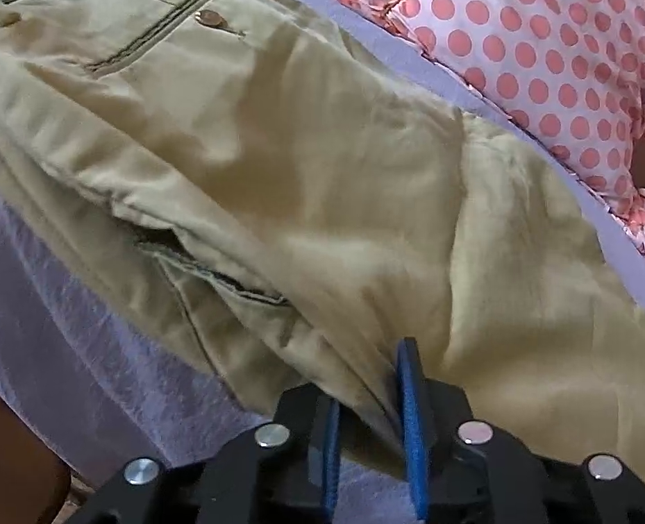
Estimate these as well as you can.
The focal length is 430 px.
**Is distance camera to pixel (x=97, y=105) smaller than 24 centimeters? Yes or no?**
yes

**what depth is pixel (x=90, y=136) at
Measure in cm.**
10.5 centimeters

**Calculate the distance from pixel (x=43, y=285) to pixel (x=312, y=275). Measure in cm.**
10.9 centimeters

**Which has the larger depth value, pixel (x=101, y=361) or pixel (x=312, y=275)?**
pixel (x=101, y=361)

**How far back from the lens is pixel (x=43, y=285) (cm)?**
14.1 centimeters

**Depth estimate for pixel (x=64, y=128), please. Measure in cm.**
10.3 centimeters

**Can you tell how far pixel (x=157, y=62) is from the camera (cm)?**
14.2 centimeters

